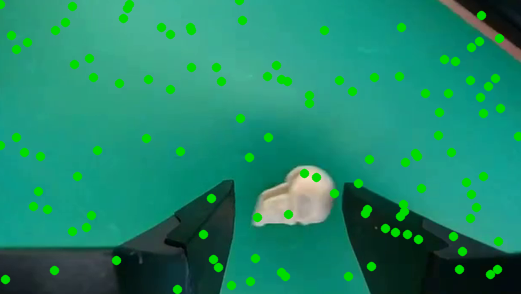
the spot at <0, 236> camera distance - 0.132 m.
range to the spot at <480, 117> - 0.111 m.
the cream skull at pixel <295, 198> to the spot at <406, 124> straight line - 0.056 m.
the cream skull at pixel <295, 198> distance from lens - 0.106 m.
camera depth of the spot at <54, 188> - 0.130 m.
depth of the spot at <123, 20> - 0.124 m.
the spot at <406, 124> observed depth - 0.114 m.
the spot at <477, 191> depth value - 0.111 m.
